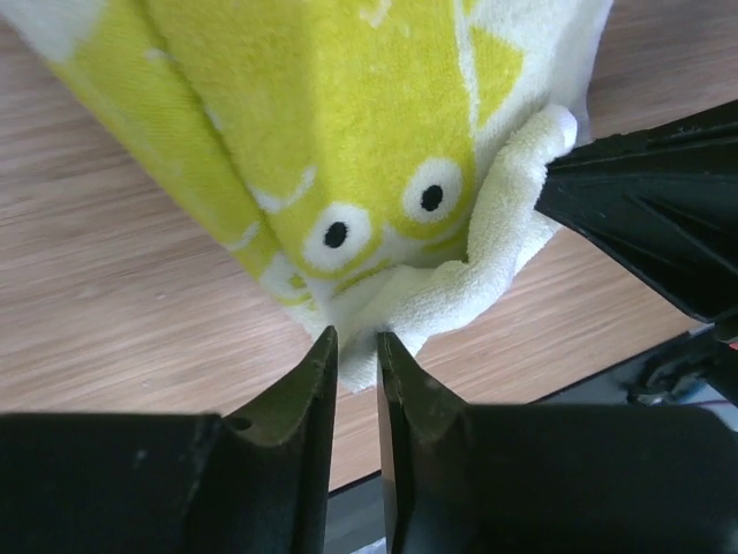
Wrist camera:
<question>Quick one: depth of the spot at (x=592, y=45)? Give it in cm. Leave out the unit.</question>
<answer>14.1</answer>
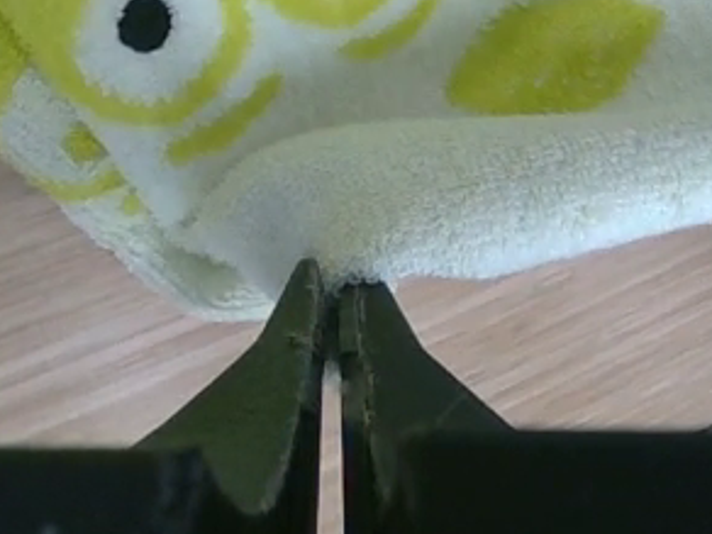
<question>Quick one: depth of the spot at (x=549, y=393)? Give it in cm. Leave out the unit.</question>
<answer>27.7</answer>
